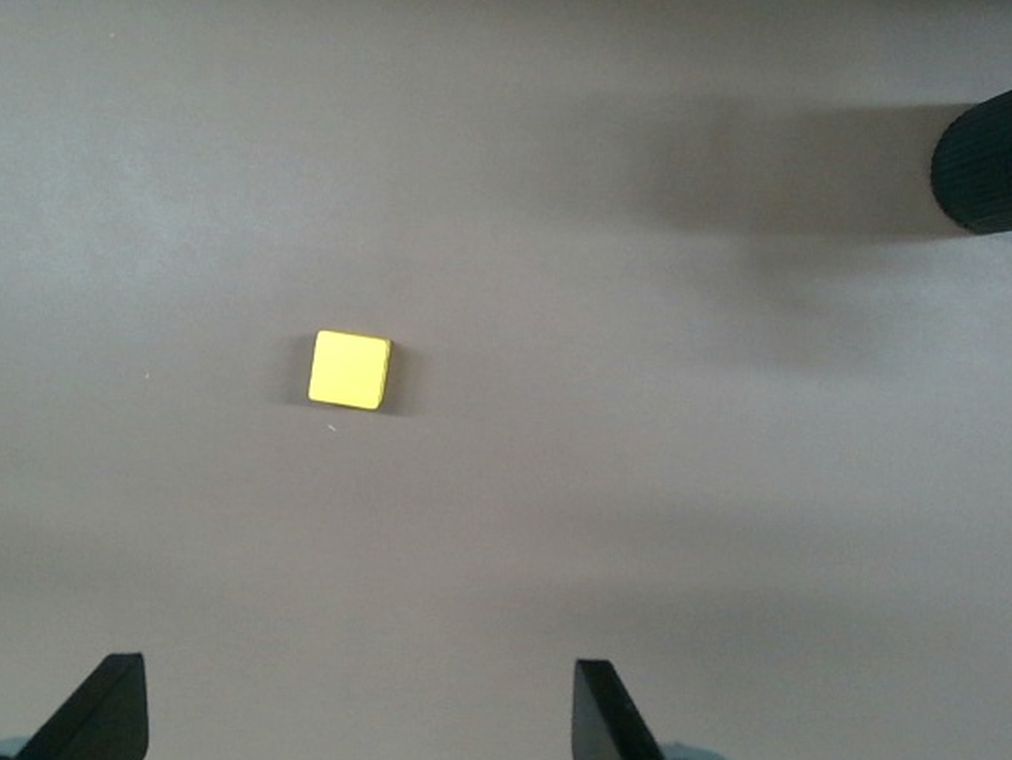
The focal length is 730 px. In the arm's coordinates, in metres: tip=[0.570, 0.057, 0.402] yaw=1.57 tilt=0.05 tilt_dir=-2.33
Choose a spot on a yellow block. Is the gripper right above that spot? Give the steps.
Yellow block: pixel (348, 371)
Where the gripper would land: (413, 445)
Gap right in the picture ≈ -0.044 m
Gap up in the picture ≈ 0.060 m
Picture right, in the arm's axes = (cos(yaw), sin(yaw)) = (cos(1.57), sin(1.57)) = (0.001, 1.000)
Picture up, in the arm's axes = (-sin(yaw), cos(yaw)) = (-1.000, 0.001)
Move = gap right × picture right + gap up × picture up = -0.044 × (0.001, 1.000) + 0.060 × (-1.000, 0.001) = (-0.060, -0.044) m
New position = tip + move = (0.570, 0.057) + (-0.060, -0.044) = (0.510, 0.013) m
Distance to move = √((-0.060)² + (-0.044)²) = 0.074 m
Lined up (within 0.02 m)? 0.074 ≥ 0.02, so no
